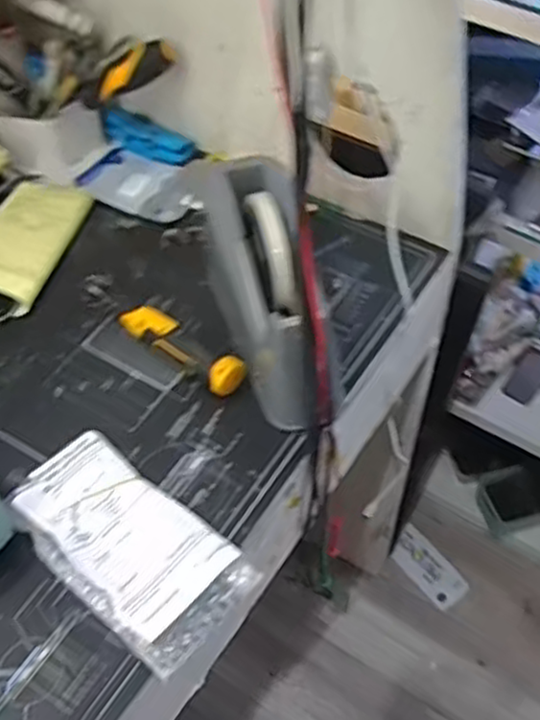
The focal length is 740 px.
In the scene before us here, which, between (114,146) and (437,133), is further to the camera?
(114,146)

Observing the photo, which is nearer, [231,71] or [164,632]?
[164,632]

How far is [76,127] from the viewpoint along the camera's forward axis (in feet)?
2.43

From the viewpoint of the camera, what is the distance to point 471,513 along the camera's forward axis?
1.33 metres

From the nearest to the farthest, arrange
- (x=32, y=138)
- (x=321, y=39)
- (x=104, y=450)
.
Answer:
(x=104, y=450), (x=321, y=39), (x=32, y=138)

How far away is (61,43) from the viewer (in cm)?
72.3

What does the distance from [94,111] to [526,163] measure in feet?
1.95

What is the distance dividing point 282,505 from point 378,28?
367mm

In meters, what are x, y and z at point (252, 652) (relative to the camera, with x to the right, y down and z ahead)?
(-0.030, 0.504, 1.230)

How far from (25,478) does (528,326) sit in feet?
2.79

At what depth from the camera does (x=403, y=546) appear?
1.30 m

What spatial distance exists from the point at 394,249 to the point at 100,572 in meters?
0.32

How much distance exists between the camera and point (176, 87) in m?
0.74

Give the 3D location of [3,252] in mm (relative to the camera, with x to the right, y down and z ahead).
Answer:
(-228, -90, 656)

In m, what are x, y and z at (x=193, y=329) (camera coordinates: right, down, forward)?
(-0.064, -0.024, 0.631)

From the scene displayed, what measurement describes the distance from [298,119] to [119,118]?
0.39m

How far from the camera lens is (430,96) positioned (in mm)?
594

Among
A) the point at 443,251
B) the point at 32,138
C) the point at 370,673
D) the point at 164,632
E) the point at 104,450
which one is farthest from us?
the point at 370,673

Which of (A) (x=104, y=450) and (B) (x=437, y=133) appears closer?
(A) (x=104, y=450)

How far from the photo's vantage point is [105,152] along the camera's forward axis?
770 mm

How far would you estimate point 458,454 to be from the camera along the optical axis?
4.344 feet

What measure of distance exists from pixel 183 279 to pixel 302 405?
0.20 meters

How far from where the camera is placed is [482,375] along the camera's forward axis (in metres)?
1.09
